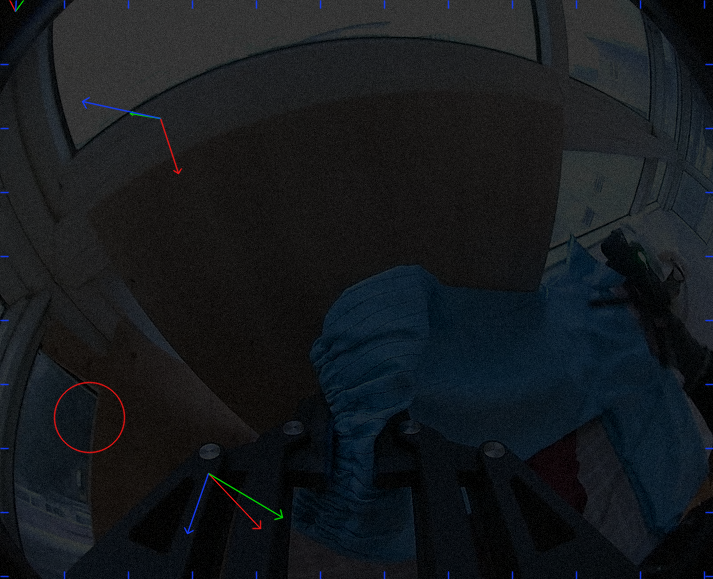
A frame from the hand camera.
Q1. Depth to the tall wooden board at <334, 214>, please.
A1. Roughly 25.0 cm.

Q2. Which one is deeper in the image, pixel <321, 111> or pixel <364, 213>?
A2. Pixel <364, 213>, it's more distant.

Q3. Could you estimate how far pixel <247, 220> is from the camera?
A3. 22.5 cm.

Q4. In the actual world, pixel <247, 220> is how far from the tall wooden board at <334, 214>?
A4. Somewhere around 8.2 cm.

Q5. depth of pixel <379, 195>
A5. Looks like 25.2 cm.

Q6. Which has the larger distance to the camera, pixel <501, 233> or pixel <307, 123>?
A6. I'd go with pixel <501, 233>.

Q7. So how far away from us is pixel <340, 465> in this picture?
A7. It's about 7.9 cm away.

